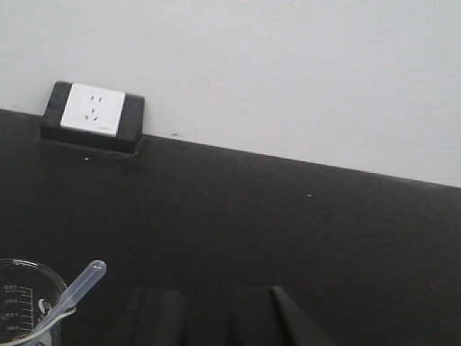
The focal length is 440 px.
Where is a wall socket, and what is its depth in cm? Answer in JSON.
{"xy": [94, 108], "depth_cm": 71.7}
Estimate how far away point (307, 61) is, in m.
0.716
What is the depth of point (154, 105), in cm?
76.2
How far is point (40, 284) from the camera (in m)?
0.314
